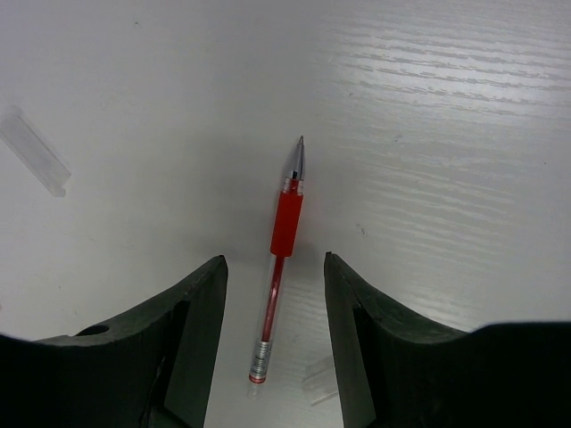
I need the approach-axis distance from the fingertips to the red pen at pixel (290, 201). Close to 25 mm.
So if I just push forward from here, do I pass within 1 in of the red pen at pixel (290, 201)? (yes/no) yes
